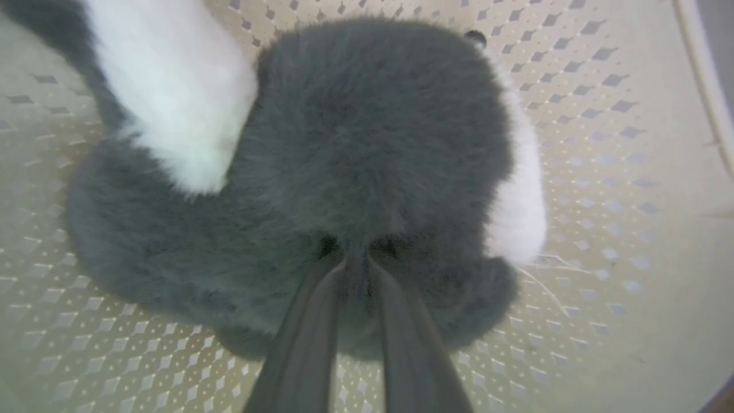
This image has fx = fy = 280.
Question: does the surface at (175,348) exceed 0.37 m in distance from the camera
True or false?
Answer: False

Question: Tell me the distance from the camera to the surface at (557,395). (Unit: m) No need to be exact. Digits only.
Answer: 0.12

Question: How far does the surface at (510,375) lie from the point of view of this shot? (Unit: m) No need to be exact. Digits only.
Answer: 0.14

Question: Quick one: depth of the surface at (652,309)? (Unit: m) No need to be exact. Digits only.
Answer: 0.12

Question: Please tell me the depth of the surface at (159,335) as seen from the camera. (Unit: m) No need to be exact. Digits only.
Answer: 0.16

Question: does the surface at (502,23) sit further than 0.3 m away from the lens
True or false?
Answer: False

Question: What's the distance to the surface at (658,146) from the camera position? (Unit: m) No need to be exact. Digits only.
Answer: 0.12

